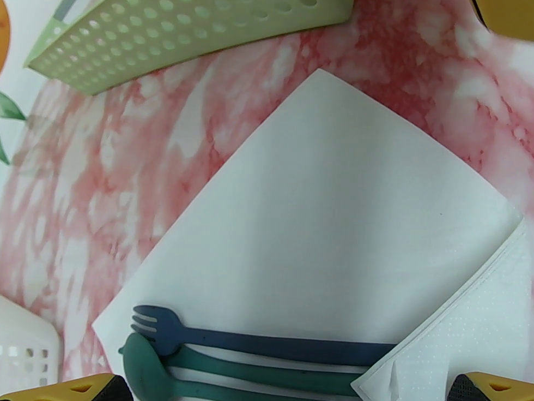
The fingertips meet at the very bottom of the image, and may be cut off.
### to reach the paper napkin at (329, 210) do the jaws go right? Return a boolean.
true

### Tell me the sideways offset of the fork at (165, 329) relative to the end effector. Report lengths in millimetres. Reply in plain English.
Lining my fingers up with the fork at (165, 329) takes a sideways move of 47 millimetres left.

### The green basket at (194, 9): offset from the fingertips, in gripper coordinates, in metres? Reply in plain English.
In the end effector's own frame, reaching the green basket at (194, 9) takes a move of 0.041 metres left, 0.107 metres up and 0.153 metres forward.

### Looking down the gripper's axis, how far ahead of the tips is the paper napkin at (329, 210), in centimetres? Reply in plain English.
The along-axis distance from the fingertips to the paper napkin at (329, 210) works out to 7.1 centimetres.

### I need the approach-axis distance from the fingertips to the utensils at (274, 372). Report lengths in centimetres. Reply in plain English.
Projected onto the approach axis, the distance from the fingertips to the utensils at (274, 372) comes to 3.1 centimetres.

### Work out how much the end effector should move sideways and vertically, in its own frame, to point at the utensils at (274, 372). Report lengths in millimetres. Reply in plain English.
To line the gripper up with the utensils at (274, 372) in its own frame, it should move 1 millimetre right and 31 millimetres down.

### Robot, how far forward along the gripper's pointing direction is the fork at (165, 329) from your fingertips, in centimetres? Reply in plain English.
To be level with the fork at (165, 329), the gripper must still advance 5.5 centimetres.

